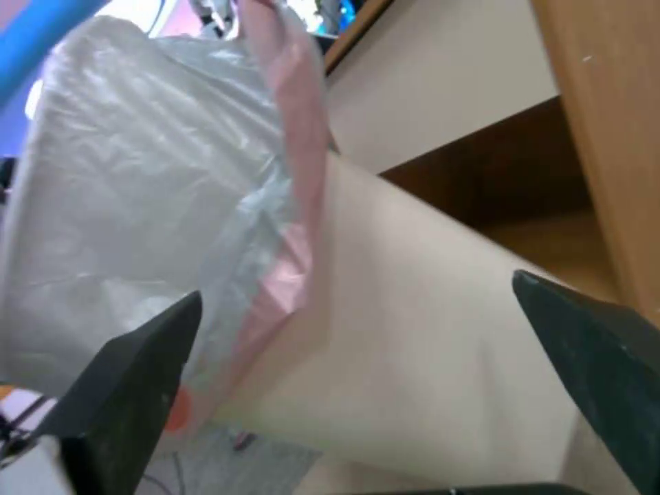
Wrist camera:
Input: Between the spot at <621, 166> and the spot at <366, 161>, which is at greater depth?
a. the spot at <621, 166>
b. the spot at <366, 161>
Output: b
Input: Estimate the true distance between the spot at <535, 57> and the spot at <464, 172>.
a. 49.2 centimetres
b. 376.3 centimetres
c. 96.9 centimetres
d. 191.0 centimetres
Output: a
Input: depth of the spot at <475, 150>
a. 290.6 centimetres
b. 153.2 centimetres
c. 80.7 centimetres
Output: c
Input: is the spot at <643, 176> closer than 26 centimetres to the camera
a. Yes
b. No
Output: b
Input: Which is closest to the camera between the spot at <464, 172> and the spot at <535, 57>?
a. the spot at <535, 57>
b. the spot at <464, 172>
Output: a
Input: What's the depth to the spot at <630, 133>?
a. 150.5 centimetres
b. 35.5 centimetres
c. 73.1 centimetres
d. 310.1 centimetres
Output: b
